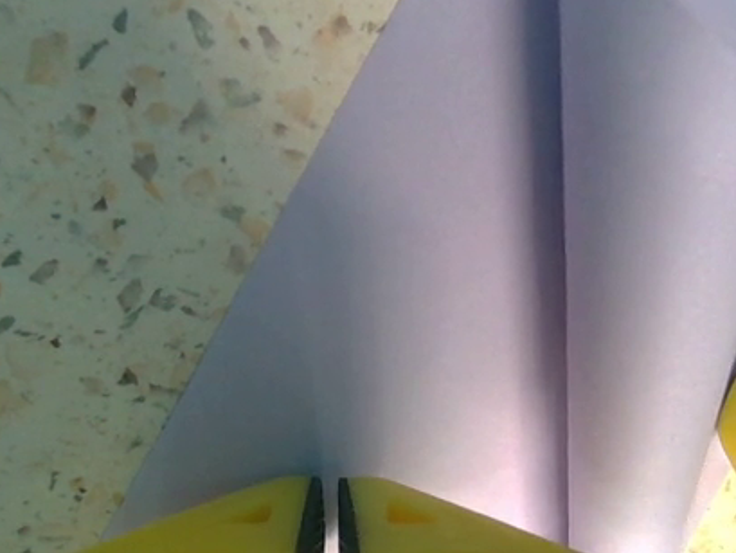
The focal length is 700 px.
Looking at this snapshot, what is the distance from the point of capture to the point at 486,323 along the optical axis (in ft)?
0.31

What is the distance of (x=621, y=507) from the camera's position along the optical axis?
10.9cm

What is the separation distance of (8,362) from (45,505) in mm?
19

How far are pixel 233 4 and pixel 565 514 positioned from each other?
0.295ft

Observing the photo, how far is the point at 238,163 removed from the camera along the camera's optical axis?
74mm

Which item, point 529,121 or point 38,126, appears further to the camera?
point 529,121

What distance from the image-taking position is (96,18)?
0.06 meters

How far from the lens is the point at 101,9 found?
6.4cm

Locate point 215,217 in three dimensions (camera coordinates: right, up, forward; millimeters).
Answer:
(-17, 6, 75)

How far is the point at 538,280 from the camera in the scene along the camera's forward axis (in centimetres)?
9.4

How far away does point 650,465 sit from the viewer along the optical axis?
0.11m

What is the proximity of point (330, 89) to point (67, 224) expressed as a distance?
0.03m

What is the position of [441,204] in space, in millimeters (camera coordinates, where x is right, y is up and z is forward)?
(9, 9, 85)

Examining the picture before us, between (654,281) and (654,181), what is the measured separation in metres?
0.01

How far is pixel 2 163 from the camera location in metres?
0.07

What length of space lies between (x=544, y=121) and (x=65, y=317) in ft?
0.20

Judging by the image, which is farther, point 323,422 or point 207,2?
point 323,422

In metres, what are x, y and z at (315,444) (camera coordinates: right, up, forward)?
(-0.007, -0.021, 0.090)

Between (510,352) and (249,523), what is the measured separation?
42mm

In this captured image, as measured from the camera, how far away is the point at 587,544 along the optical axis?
0.11 metres
